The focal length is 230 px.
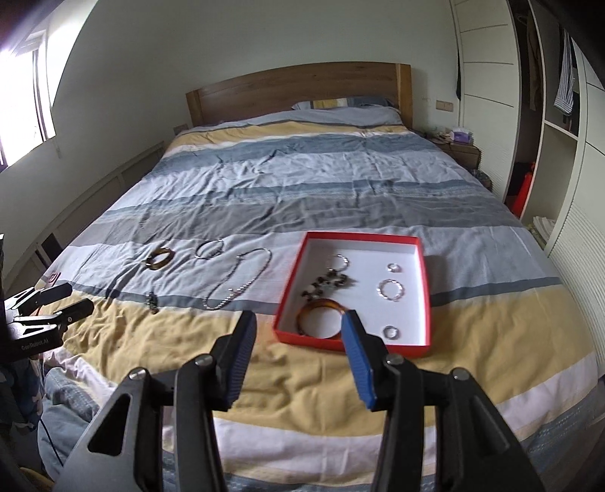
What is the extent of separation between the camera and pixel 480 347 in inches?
9.17

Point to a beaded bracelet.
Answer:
(326, 284)

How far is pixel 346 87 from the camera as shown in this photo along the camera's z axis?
1400 millimetres

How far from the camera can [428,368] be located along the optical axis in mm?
239

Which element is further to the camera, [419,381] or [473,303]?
[473,303]

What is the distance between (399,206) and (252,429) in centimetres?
54.1

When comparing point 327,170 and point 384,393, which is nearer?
point 384,393

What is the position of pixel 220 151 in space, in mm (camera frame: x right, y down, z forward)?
(-449, -586, 1180)

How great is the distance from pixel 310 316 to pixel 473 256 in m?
0.336

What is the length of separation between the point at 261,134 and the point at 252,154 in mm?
371

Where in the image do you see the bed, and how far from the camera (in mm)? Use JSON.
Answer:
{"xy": [321, 181], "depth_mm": 690}

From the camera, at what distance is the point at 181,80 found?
4.703 feet

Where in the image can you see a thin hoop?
[340,260]

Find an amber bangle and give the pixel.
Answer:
(321, 304)

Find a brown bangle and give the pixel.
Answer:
(161,258)

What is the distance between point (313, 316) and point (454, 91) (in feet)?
7.037

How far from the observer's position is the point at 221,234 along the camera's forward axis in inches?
21.00

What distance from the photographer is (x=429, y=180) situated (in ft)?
2.087

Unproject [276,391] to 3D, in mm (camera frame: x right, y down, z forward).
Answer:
(-28, 173, 256)

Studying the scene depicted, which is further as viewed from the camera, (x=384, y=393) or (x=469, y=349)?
(x=469, y=349)

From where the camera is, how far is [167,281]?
0.426 meters

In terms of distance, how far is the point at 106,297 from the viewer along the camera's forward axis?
40.5 centimetres

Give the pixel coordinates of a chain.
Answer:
[238,280]
